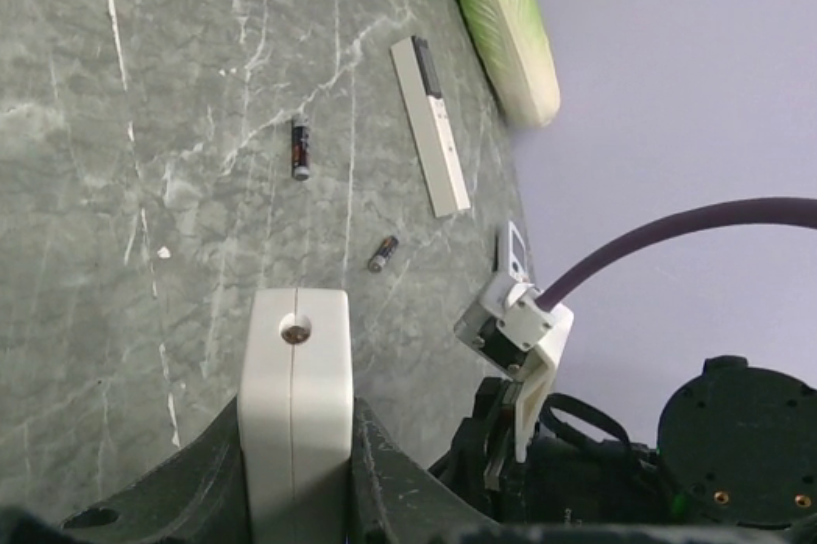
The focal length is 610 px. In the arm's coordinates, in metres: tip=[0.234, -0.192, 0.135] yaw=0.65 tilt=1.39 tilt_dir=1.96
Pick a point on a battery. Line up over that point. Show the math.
Battery: pixel (389, 245)
Going straight down, the gripper lands at: (34, 456)
Offset right in the picture ≈ 0.223 m
Offset up in the picture ≈ 0.186 m
Picture right, in the arm's axes = (cos(yaw), sin(yaw)) = (cos(0.65), sin(0.65)) = (0.796, 0.605)
Picture up, in the arm's axes = (-sin(yaw), cos(yaw)) = (-0.605, 0.796)
Move = offset right × picture right + offset up × picture up = 0.223 × (0.796, 0.605) + 0.186 × (-0.605, 0.796) = (0.065, 0.283) m
Goal = tip + move = (0.234, -0.192) + (0.065, 0.283) = (0.299, 0.091) m
Distance to move = √(0.065² + 0.283²) = 0.290 m
Already lined up (within 0.02 m)? 0.290 ≥ 0.02, so no
